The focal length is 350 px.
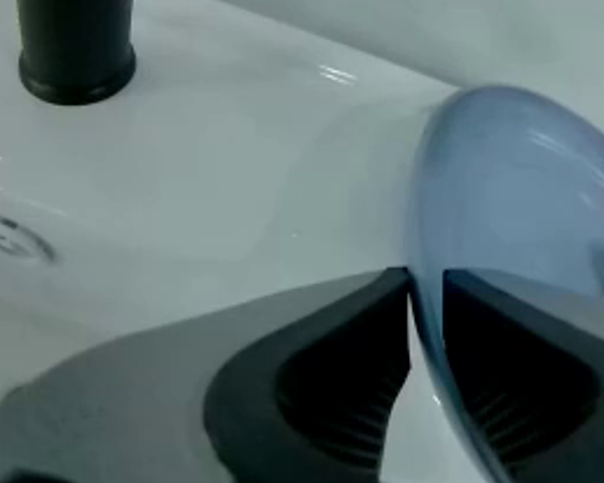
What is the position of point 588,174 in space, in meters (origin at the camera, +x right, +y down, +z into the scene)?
(0.180, -0.030, 0.178)

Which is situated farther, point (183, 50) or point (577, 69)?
point (577, 69)

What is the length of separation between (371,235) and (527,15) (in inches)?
6.86

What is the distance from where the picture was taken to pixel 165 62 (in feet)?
0.463

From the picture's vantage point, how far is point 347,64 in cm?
17.0

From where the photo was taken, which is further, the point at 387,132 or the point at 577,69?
the point at 577,69

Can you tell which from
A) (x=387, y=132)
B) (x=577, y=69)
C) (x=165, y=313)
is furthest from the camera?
(x=577, y=69)

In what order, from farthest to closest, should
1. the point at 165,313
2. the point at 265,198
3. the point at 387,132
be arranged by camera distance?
the point at 387,132 → the point at 265,198 → the point at 165,313

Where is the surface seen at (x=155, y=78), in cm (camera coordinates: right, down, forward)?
(-6.3, -6.1, 13.8)

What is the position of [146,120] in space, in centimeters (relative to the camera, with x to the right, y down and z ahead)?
(-6.1, -4.1, 13.3)

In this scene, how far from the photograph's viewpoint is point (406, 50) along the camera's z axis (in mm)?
194

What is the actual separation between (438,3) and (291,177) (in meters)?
0.137

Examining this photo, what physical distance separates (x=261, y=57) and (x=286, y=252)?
0.091m

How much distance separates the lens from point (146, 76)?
13.7 cm

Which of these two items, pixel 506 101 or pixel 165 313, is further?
pixel 506 101

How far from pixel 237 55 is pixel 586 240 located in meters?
0.211

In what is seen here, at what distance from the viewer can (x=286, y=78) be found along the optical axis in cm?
15.7

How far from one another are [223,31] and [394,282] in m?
0.136

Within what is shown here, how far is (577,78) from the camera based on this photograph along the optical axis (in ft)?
0.636

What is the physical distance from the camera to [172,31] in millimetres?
145

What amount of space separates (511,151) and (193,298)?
161 mm

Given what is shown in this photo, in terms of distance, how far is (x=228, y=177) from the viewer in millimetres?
137

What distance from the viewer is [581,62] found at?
180 mm
